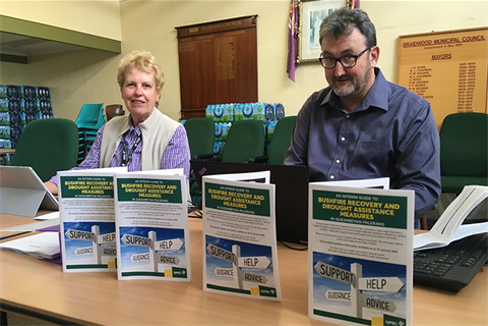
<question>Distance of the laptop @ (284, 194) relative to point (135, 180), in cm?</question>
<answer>Around 34.2 centimeters.</answer>
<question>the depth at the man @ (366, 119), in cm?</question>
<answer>Around 150.6 centimeters.</answer>
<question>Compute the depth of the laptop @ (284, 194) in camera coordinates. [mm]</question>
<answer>Around 1094 millimeters.</answer>
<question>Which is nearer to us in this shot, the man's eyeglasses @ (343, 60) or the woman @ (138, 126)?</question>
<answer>The man's eyeglasses.</answer>
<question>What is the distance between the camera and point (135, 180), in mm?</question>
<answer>Around 984 millimeters.</answer>
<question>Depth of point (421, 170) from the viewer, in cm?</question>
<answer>Around 138.6 centimeters.</answer>
